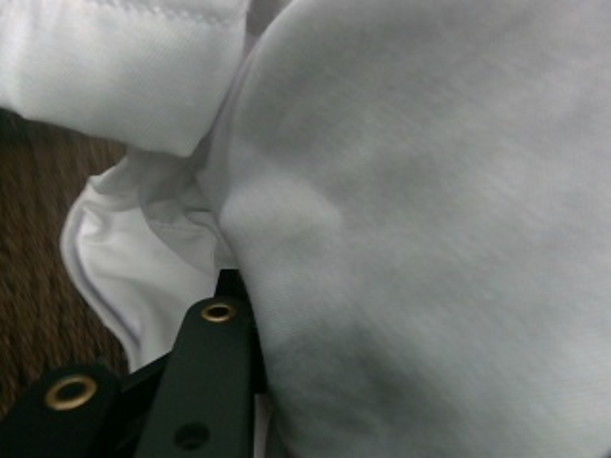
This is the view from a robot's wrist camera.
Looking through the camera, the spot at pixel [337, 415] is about 74 millimetres away.
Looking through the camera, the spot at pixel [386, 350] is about 68 millimetres away.
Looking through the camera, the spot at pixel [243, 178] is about 82 millimetres away.
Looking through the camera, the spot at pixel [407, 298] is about 66 millimetres away.
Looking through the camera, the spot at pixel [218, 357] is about 67 millimetres away.
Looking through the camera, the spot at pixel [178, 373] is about 62 millimetres away.
